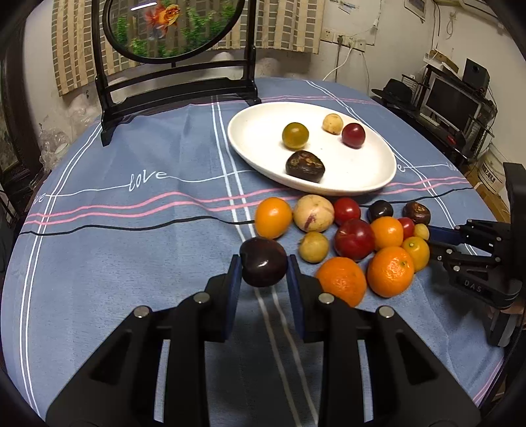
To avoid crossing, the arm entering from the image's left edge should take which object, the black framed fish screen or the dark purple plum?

The black framed fish screen.

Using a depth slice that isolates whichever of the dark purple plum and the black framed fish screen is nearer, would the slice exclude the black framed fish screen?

Yes.

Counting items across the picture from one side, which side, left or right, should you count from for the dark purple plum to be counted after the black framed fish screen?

Left.

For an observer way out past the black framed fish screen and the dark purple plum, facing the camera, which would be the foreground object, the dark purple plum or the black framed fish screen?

The black framed fish screen.

